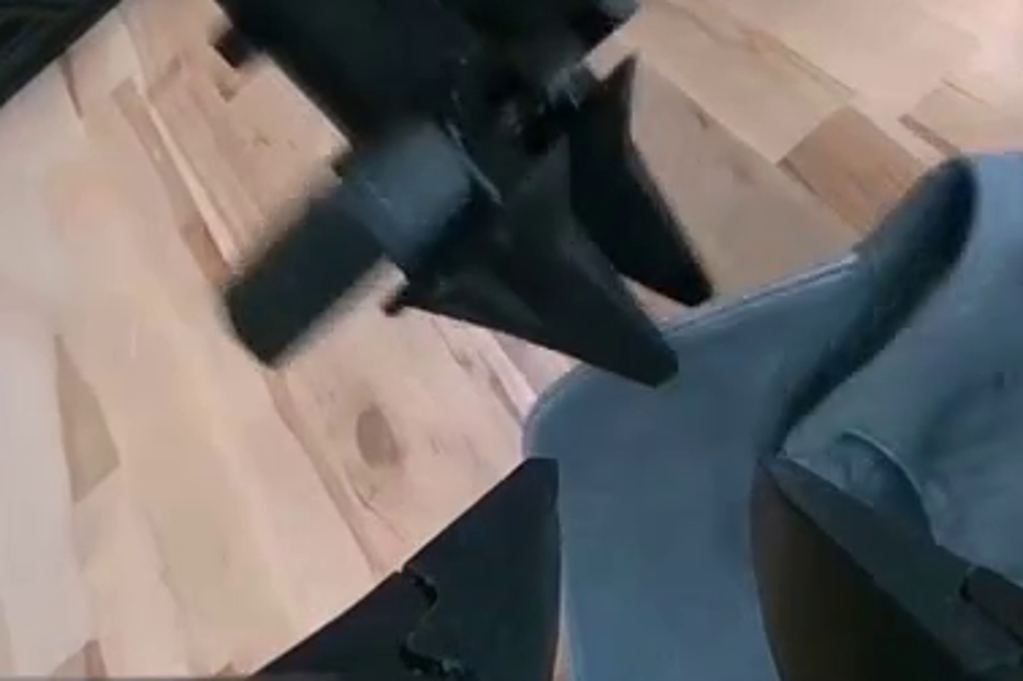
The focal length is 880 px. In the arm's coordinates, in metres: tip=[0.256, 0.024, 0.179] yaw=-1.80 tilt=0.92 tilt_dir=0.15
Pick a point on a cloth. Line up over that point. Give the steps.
Cloth: at (1008, 370)
Where the gripper would land: (902, 663)
Error right in the picture ≈ 0.047 m
Error up in the picture ≈ 0.073 m
Picture right, in the arm's axes = (cos(yaw), sin(yaw)) = (cos(-1.80), sin(-1.80)) = (-0.227, -0.974)
Picture up, in the arm's axes = (-sin(yaw), cos(yaw)) = (0.974, -0.227)
Move = error right × picture right + error up × picture up = 0.047 × (-0.227, -0.974) + 0.073 × (0.974, -0.227) = (0.060, -0.062) m
Goal = tip + move = (0.256, 0.024) + (0.060, -0.062) = (0.316, -0.038) m
Length of the move = √(0.060² + (-0.062)²) = 0.086 m
Already lined up (within 0.02 m)? 0.086 ≥ 0.02, so no
